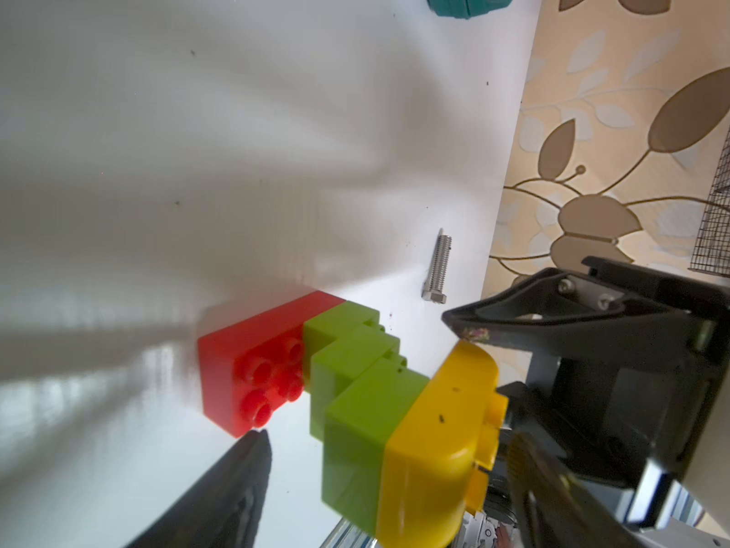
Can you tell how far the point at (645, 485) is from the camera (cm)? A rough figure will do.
12cm

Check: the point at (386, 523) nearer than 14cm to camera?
Yes

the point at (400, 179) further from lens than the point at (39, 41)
Yes

